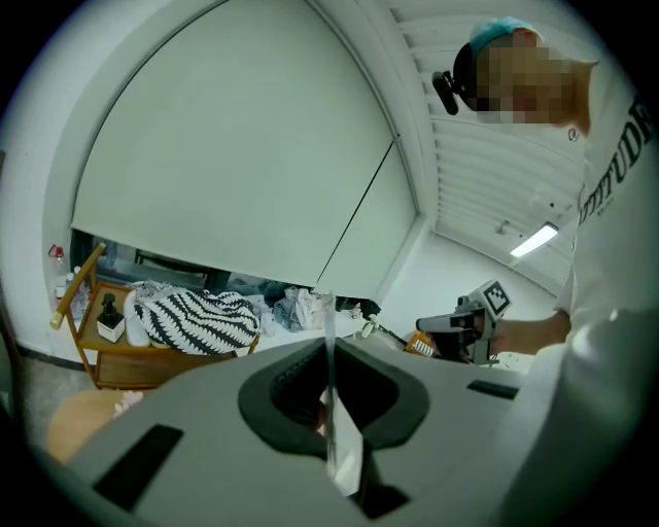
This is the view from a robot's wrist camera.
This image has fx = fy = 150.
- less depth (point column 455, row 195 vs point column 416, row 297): Point column 455, row 195.
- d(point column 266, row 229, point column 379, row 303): 2.52 meters.
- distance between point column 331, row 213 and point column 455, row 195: 2.34 meters.
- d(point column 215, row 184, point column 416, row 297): 3.86 meters.
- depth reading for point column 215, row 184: 0.61 meters.
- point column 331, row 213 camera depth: 1.23 meters.
